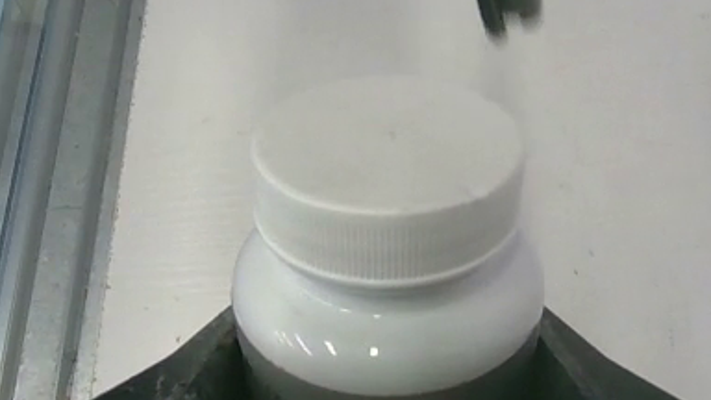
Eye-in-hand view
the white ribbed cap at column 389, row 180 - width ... 1.4 in
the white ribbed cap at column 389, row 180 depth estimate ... 3.7 in
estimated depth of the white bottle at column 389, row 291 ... 3.7 in
